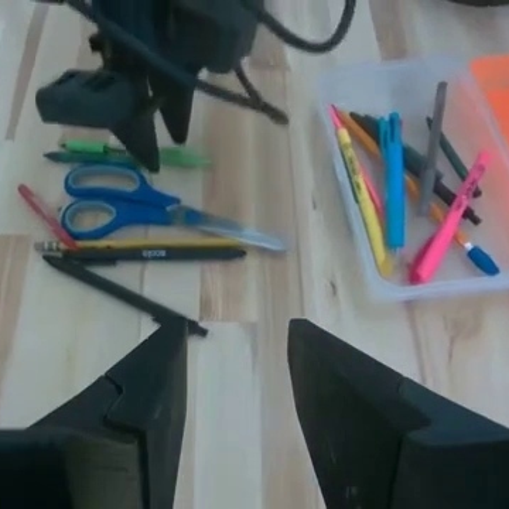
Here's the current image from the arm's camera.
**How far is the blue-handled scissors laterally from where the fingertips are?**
Left: 5.8 centimetres.

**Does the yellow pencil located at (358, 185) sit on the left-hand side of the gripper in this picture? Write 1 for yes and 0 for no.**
0

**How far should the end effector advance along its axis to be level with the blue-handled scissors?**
Approximately 27.8 centimetres.

